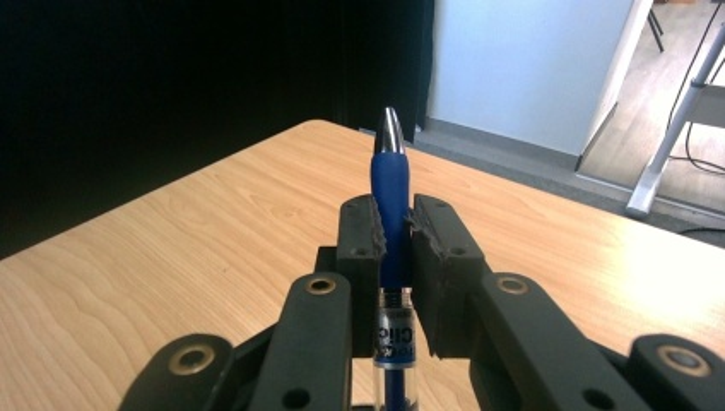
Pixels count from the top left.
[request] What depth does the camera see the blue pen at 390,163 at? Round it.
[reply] 0.11 meters, roughly.
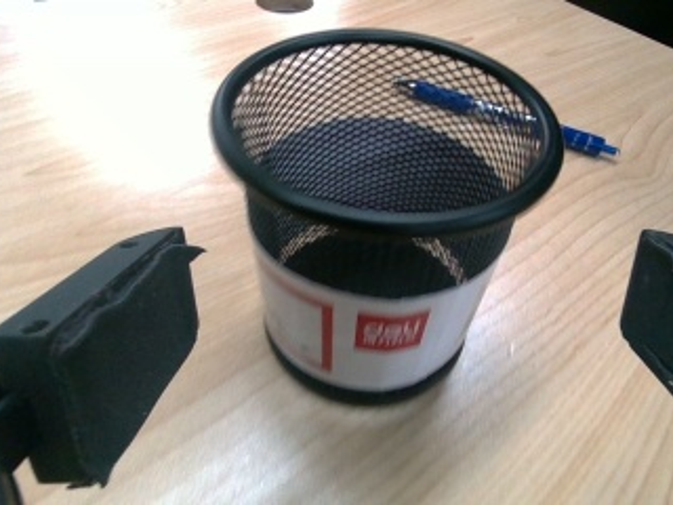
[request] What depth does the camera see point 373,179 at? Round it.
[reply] 0.16 meters, roughly.
